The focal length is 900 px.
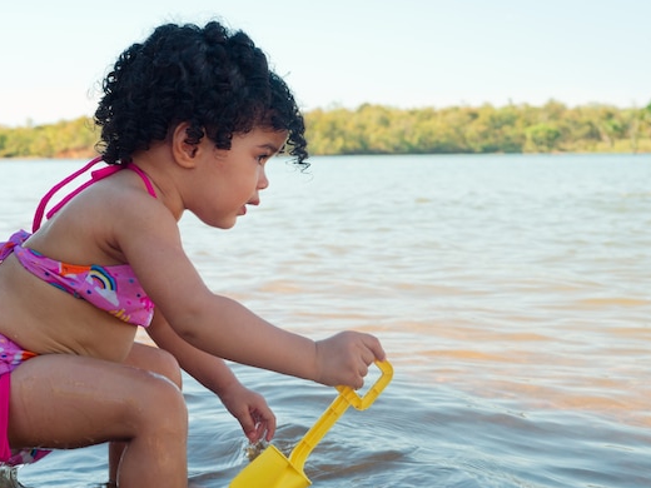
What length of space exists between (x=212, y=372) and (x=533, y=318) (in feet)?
8.09

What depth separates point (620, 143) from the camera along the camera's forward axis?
252ft

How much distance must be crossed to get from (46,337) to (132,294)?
186mm

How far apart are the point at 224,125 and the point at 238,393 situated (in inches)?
28.1

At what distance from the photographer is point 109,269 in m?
1.84

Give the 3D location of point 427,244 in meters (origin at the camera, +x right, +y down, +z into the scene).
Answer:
(0.88, 0.01, 7.74)

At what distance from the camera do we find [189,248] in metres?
7.51

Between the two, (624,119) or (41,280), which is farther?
(624,119)

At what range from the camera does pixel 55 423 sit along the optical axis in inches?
68.2

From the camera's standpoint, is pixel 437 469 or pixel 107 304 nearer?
pixel 107 304

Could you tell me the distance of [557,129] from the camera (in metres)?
76.8

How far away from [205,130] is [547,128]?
252ft

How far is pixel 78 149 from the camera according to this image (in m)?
64.6

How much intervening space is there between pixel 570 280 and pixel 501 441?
10.3 feet

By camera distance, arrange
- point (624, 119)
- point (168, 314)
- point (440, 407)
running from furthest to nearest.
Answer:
1. point (624, 119)
2. point (440, 407)
3. point (168, 314)

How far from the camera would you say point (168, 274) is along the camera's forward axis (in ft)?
5.61

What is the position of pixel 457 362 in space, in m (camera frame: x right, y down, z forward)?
(0.52, 0.47, 3.54)

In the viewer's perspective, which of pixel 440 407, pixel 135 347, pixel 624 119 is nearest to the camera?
pixel 135 347

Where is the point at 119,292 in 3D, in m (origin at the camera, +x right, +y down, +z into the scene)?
(-0.42, 0.10, 1.85)

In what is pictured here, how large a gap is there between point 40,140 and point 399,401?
66.4m

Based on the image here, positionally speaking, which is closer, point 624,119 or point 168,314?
point 168,314

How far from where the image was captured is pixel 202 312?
67.4 inches

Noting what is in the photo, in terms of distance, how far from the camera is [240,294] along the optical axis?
509cm
